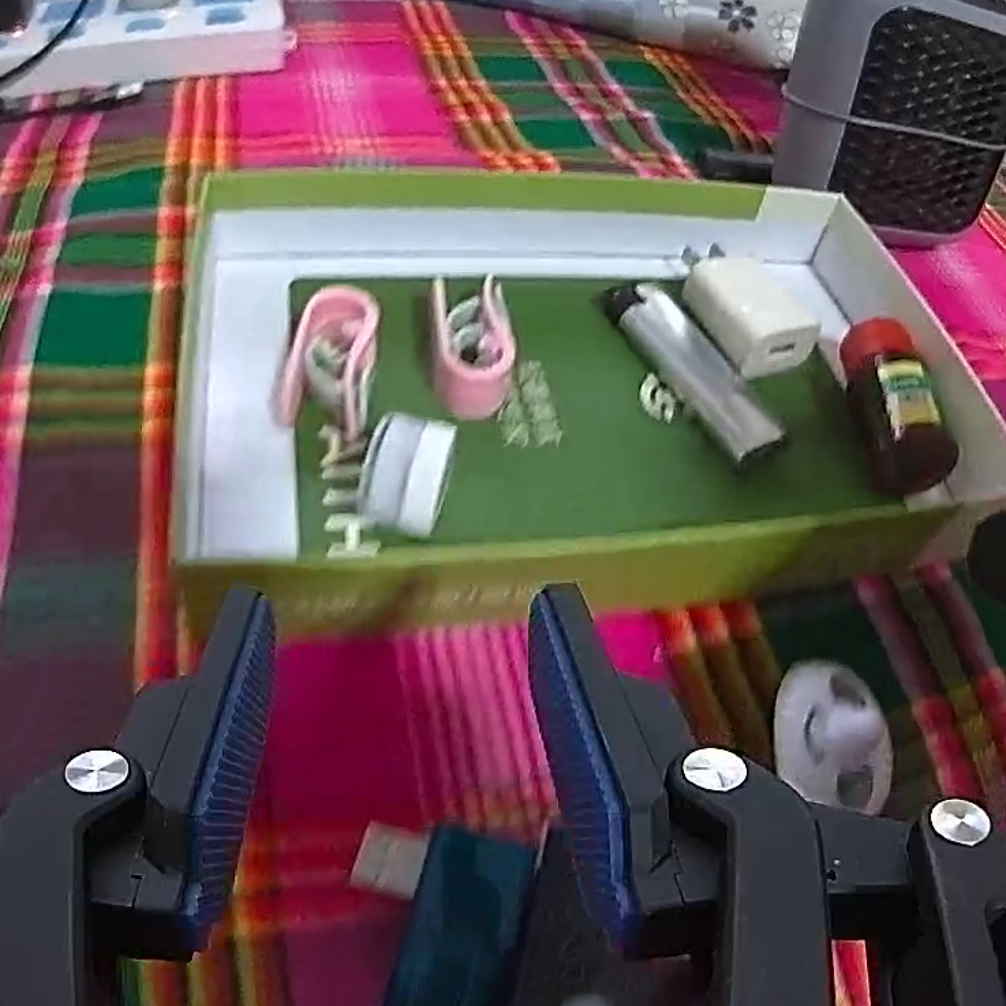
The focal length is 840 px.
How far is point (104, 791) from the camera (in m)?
0.073
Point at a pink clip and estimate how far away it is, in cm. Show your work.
Location: (332, 348)
Edge pixels: (289, 348), (371, 370)
Span in pixels = sqrt((371 - 289)**2 + (370 - 348)**2) = 85 px
Physical span ~ 2.4 cm
Distance from the camera = focal length * physical span / span in pixels = 840 * 2.4 / 85 = 23.7 cm
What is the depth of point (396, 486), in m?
0.194
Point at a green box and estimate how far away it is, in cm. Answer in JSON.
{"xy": [264, 231], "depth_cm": 27.5}
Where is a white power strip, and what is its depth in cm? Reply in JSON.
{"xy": [227, 29], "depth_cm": 37.6}
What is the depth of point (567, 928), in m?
0.129
